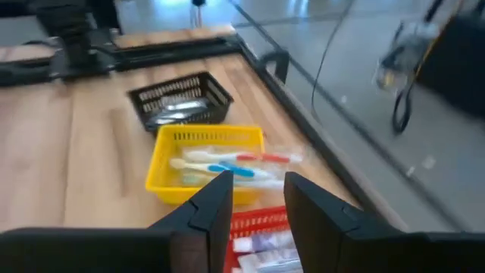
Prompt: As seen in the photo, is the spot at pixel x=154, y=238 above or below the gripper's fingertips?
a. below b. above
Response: a.

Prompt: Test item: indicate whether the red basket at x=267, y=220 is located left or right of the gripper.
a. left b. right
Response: b.

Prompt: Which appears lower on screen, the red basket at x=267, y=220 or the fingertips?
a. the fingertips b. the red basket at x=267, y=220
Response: b.

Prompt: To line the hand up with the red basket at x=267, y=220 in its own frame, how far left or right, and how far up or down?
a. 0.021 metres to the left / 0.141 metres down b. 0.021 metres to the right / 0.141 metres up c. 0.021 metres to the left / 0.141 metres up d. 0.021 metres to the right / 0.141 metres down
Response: d.

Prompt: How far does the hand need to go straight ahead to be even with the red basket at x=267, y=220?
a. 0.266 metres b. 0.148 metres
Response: b.

